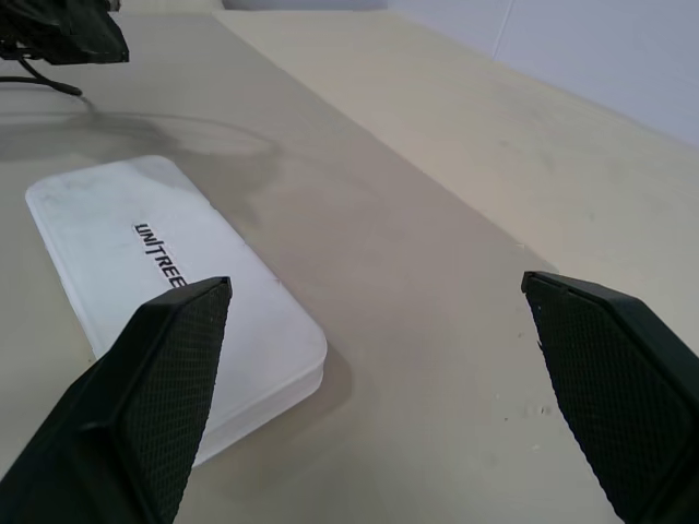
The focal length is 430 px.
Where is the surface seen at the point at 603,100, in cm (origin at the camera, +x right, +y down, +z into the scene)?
(37.3, -22.8, 61.1)

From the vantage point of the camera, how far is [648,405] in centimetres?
6.3

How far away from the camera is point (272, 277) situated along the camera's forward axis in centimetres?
21.9

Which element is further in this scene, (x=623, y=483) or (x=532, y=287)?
(x=532, y=287)

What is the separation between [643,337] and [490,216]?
0.303 metres

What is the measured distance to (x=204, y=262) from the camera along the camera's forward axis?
8.64 inches

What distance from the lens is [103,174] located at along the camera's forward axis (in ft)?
0.861

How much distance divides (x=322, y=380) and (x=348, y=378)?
0.042ft

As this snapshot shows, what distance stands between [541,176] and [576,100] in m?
0.287

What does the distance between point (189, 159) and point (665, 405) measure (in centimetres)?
33.7

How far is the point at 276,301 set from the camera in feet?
0.674

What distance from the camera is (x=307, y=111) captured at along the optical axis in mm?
442

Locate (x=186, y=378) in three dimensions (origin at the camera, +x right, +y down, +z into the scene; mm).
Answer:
(-27, 21, 74)

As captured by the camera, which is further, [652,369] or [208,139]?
[208,139]

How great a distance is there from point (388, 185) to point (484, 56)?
51.1cm

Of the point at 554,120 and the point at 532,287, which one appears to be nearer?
the point at 532,287

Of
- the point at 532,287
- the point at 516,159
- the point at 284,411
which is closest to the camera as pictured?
the point at 532,287

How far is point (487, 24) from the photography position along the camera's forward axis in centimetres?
70.5

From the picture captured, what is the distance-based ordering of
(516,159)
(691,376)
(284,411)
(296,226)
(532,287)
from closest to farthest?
(691,376) < (532,287) < (284,411) < (296,226) < (516,159)

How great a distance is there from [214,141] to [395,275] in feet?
0.656

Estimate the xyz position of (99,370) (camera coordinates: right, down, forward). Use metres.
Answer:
(-0.035, 0.016, 0.062)

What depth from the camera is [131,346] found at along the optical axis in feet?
0.215

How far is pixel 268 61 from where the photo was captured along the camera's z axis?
54.7cm
